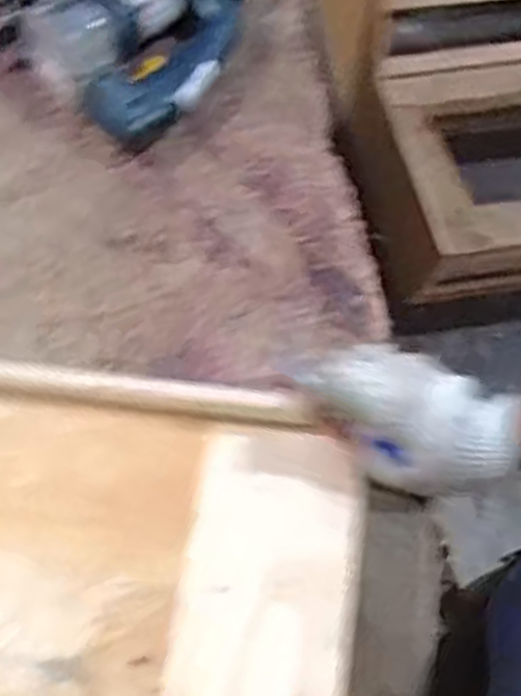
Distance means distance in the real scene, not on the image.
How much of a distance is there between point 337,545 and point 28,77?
1.745 feet

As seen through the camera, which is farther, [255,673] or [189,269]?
[189,269]

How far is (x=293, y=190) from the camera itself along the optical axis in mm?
773

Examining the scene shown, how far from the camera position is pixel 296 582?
547 millimetres

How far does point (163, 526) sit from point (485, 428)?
229 mm

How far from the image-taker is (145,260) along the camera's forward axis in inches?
28.83

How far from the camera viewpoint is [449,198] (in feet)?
4.27

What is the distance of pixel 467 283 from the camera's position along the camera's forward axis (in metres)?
1.46

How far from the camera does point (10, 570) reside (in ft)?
1.84

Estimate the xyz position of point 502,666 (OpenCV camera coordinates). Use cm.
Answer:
(16.1, 21.2, 55.1)

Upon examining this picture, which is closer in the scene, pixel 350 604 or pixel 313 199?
pixel 350 604

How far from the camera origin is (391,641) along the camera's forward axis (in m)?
0.53

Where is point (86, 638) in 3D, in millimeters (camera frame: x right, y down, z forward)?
(-116, 194, 539)

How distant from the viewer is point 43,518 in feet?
1.89

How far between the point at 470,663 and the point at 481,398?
0.20 m

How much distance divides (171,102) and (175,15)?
0.305ft

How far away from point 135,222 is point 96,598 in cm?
34.0

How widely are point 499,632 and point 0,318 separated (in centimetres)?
46.9

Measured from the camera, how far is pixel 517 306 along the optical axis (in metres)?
1.54

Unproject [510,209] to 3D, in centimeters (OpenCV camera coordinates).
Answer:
(37.3, -20.7, 126.8)

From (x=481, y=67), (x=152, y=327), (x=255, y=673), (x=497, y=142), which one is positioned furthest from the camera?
(x=497, y=142)

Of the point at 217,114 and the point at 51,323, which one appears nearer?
the point at 51,323

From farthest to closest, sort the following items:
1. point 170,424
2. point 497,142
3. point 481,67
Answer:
point 497,142 → point 481,67 → point 170,424
